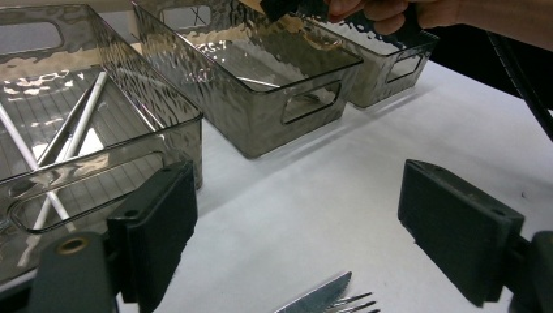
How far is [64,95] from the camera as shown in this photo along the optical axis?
31.4cm

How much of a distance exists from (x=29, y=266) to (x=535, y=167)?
497mm

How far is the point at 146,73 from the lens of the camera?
0.253 m

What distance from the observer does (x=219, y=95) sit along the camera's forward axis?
0.896 ft

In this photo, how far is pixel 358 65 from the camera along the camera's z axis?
0.303 m

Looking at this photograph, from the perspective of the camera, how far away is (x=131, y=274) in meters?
0.066

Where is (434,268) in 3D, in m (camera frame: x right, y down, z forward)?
(0.125, 0.088, 0.221)

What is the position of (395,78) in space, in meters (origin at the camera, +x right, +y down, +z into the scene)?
(0.164, -0.108, 0.388)

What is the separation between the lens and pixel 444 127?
1.241ft

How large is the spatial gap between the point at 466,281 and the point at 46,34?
43.2 centimetres

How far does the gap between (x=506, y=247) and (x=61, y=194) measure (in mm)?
270

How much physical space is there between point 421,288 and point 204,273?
158 mm

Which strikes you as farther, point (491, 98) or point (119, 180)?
point (491, 98)

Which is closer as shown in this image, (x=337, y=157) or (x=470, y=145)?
(x=337, y=157)

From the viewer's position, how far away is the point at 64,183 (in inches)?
6.19

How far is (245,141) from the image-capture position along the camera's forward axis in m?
0.269

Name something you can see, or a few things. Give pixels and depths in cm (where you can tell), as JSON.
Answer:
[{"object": "fork", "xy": [342, 304]}, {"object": "smoky bins", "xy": [261, 78], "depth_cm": 40.2}]

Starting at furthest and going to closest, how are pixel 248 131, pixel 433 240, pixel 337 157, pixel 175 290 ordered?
pixel 337 157 > pixel 248 131 > pixel 175 290 > pixel 433 240
